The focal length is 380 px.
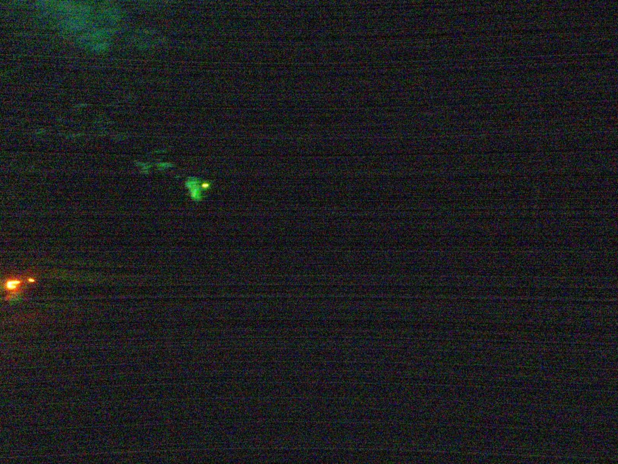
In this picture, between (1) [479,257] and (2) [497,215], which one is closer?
(2) [497,215]

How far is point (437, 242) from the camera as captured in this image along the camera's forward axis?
967cm

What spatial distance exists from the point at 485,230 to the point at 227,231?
7.61 m

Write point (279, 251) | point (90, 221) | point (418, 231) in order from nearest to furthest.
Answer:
point (418, 231), point (279, 251), point (90, 221)

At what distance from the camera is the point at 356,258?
34.8 ft

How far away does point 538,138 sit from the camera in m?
8.36

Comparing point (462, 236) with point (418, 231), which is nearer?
point (462, 236)

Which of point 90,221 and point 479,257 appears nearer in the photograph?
point 479,257

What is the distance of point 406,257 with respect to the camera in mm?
9089

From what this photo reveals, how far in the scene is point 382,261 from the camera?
1025 centimetres

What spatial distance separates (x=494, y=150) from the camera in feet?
27.5

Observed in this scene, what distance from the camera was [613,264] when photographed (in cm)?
803

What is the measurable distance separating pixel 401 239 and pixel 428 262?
0.90m

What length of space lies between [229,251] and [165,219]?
46.4 ft

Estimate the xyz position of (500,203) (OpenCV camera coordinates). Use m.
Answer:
(3.97, -0.56, 8.15)

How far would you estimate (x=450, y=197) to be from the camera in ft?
31.5

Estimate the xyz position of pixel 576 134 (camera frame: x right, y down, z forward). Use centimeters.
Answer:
(527, -184, 786)

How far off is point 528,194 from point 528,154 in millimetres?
797

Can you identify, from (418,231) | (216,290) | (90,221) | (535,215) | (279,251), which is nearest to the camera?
(216,290)

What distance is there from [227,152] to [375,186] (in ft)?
17.0

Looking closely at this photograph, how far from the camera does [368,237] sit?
10373 mm

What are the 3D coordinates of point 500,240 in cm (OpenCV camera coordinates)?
(407, 18, 835)

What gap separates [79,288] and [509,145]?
12.2 m
